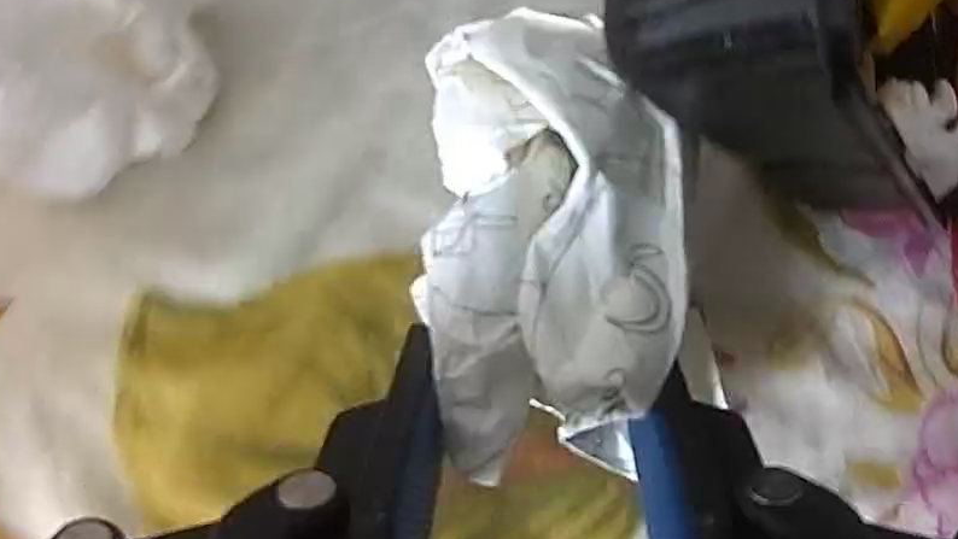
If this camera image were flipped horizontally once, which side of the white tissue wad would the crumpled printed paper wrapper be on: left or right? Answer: Left
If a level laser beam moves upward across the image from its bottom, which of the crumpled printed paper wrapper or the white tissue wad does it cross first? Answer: The crumpled printed paper wrapper
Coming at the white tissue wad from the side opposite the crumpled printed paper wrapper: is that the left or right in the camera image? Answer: Left
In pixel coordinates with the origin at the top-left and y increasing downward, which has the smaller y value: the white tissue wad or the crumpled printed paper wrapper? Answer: The white tissue wad
